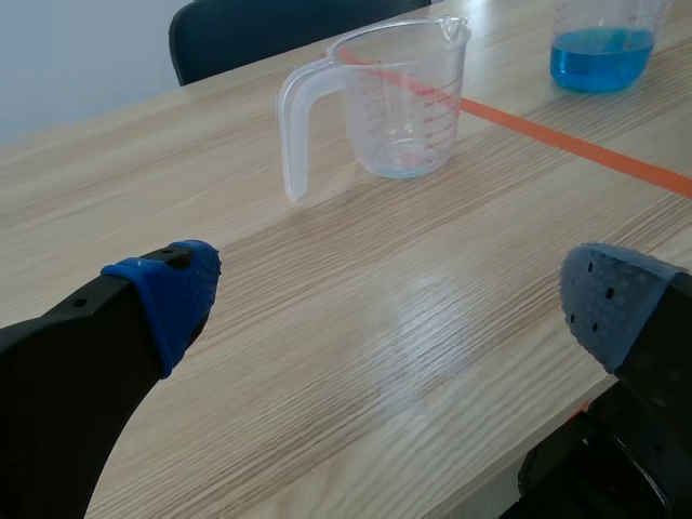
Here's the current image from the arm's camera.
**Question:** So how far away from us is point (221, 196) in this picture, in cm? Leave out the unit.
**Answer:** 34.0

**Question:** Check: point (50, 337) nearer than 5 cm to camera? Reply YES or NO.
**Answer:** NO.

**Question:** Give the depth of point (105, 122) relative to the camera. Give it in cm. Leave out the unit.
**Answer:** 51.7

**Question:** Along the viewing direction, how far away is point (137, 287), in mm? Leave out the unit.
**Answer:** 88

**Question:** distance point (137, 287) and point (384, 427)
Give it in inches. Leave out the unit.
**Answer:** 4.8

